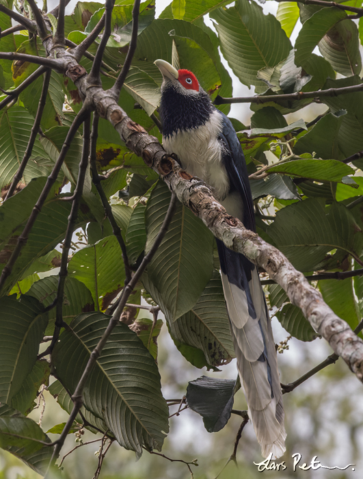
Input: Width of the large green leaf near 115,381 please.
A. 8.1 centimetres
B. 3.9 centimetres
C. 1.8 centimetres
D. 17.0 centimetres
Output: A.
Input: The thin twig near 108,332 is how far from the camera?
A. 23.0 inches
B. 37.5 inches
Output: A.
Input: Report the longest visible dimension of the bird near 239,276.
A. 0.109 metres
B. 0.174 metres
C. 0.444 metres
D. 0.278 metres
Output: C.
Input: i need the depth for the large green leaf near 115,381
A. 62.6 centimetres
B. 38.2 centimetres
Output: A.
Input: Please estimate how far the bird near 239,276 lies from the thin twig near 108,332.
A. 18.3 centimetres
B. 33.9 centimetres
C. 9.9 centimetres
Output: A.
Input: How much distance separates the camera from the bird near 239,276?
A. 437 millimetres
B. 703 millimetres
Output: B.
